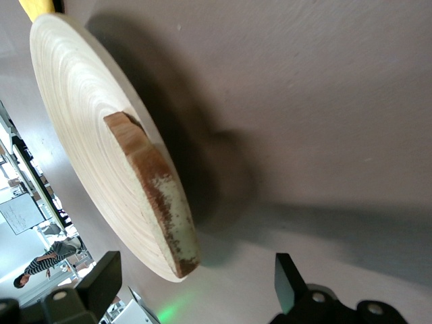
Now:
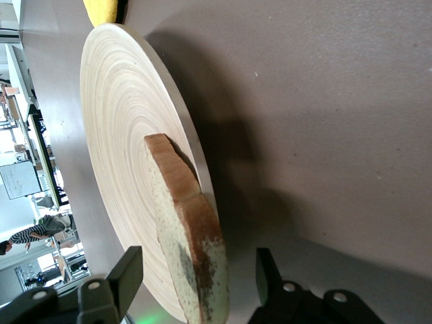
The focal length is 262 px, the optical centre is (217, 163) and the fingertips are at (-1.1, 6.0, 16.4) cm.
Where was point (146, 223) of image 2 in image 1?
[132, 205]
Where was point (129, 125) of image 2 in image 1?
[94, 116]
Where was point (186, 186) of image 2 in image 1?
[136, 141]
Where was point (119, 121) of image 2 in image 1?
[85, 115]
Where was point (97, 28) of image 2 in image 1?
[35, 23]
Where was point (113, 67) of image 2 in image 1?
[62, 61]
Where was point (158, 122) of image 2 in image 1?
[114, 102]
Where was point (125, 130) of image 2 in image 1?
[92, 122]
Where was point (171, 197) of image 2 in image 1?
[124, 152]
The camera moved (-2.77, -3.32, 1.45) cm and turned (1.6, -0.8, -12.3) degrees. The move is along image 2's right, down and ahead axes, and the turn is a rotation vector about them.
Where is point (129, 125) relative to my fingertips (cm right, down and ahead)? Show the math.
Match in image 1: (94, 116)
Lens distortion: small
Corrected for the turn = (94, 116) rotated by (-1.6, 0.8, 12.3) degrees = (111, 99)
Disparity in y = 99 − 125 = -26 px
Pixels from centre = 99 − 163 = -64 px
Depth = (focal length × move down − pixels from centre × move ahead) ÷ disparity = (262 × (-3.32) − (-64) × 1.45) ÷ (-26) = (-869.84 − (-92.8)) ÷ (-26) = -777.04 ÷ (-26) = 29.9 cm
Right of the camera = (x − centre x) × depth ÷ focal length = (129 − 217) × 29.9 ÷ 262 = -10.0 cm
Down from the camera = (y − centre y) × depth ÷ focal length = (125 − 163) × 29.9 ÷ 262 = -4.3 cm
From the fingertips = (right, down, depth) − fingertips = (-10.0, -4.3, 29.9) − (-1.1, 6.0, 16.4) = (-8.9, -10.3, 13.5) cm
Would the fingertips close on that exact spot? no
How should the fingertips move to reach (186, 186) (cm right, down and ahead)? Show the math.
Match in image 1: (136, 141)
Lens distortion: small
Corrected for the turn = (136, 141) rotated by (-1.6, 0.8, 12.3) degrees = (146, 132)
Disparity in y = 132 − 186 = -54 px
Pixels from centre = 132 − 163 = -31 px
Depth = (focal length × move down − pixels from centre × move ahead) ÷ disparity = (262 × (-3.32) − (-31) × 1.45) ÷ (-54) = (-869.84 − (-44.95)) ÷ (-54) = -824.89 ÷ (-54) = 15.3 cm
Right of the camera = (x − centre x) × depth ÷ focal length = (186 − 217) × 15.3 ÷ 262 = -1.8 cm
Down from the camera = (y − centre y) × depth ÷ focal length = (186 − 163) × 15.3 ÷ 262 = 1.3 cm
From the fingertips = (right, down, depth) − fingertips = (-1.8, 1.3, 15.3) − (-1.1, 6.0, 16.4) = (-0.7, -4.7, -1.1) cm
Would the fingertips close on that exact spot? no
